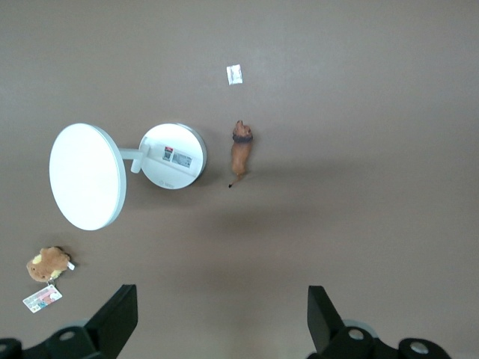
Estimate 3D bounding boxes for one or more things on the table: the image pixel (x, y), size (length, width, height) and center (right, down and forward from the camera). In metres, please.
- white round lamp: [87, 176], [0.143, 0.113, 0.257], [-0.141, -0.023, 0.421] m
- brown animal figurine: [242, 136], [0.122, 0.032, 0.073], [0.002, -0.038, 0.502] m

